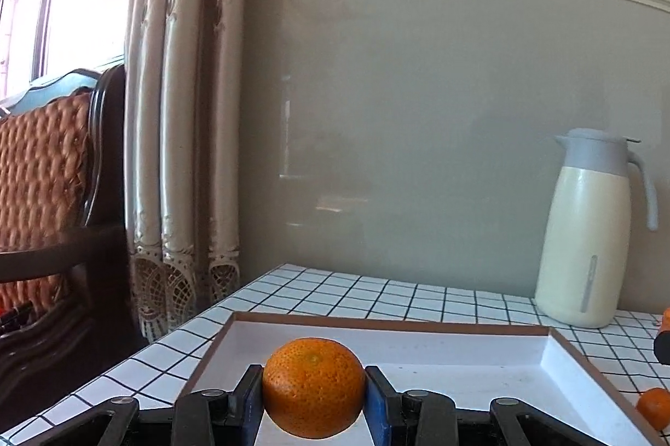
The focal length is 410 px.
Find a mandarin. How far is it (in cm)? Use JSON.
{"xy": [313, 385], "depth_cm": 12.6}
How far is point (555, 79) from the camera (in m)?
0.522
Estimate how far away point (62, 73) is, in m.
0.794
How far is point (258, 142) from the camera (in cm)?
72.4
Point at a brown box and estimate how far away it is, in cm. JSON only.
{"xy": [605, 385], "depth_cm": 27.3}
